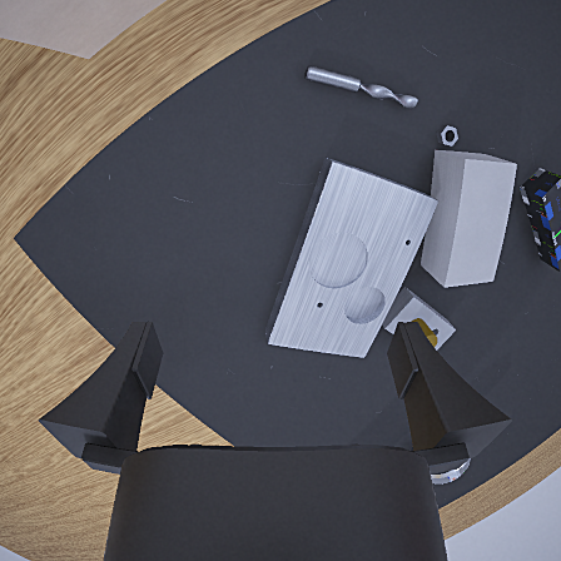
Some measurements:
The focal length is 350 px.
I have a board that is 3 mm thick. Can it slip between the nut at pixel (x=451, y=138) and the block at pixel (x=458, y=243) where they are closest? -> Yep.
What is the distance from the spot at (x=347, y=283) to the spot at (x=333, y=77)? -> 164 mm.
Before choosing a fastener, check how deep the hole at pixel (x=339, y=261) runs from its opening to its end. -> 3 mm.
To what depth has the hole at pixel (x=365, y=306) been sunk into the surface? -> 9 mm.
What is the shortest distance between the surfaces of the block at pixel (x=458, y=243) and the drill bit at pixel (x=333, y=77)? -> 42 mm.
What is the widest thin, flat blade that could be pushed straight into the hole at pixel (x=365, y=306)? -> 38 mm.
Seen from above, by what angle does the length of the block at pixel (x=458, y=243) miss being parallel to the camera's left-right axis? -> 89°.
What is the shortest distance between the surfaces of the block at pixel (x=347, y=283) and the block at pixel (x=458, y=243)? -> 4 mm.
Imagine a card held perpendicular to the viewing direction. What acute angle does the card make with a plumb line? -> 61°.
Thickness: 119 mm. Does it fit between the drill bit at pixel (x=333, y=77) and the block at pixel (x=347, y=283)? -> Nope.
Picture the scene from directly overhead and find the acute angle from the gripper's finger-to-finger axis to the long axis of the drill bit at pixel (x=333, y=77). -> 11°.
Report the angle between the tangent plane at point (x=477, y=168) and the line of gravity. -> 90°.
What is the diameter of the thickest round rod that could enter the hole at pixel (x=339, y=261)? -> 49 mm.
